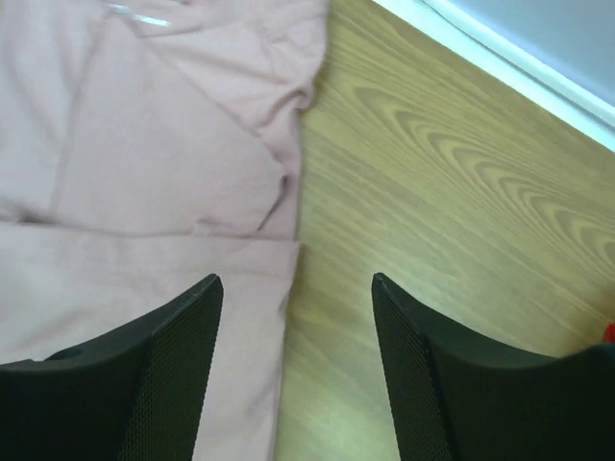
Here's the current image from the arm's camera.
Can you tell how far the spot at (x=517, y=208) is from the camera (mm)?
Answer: Depth: 272 millimeters.
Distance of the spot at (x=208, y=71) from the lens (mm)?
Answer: 285 millimeters, roughly.
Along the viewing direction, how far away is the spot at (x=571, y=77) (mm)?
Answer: That's 273 millimeters.
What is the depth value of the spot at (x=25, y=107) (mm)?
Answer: Close to 290 millimeters.
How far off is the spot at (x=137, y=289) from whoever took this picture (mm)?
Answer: 284 millimeters from the camera.
